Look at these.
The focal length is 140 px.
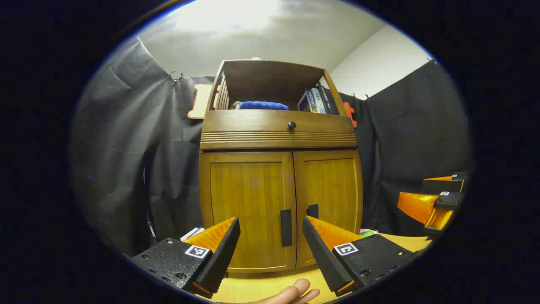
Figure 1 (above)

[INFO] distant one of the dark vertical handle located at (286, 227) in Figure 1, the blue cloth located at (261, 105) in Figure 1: the blue cloth
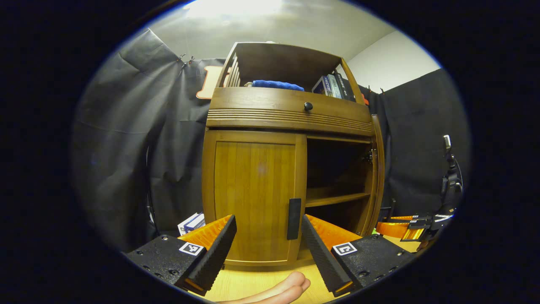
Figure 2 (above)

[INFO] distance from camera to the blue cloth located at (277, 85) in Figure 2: 38 cm
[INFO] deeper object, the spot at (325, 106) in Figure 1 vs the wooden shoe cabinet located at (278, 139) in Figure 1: the spot at (325, 106) in Figure 1
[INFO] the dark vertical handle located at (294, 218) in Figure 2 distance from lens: 30 cm
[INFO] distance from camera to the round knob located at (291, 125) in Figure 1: 39 cm
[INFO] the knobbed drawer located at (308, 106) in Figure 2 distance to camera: 34 cm
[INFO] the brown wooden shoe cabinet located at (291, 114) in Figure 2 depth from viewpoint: 35 cm
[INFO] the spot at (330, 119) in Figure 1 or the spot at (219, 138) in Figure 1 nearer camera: the spot at (219, 138) in Figure 1
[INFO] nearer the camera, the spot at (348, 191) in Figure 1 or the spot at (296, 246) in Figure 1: the spot at (296, 246) in Figure 1
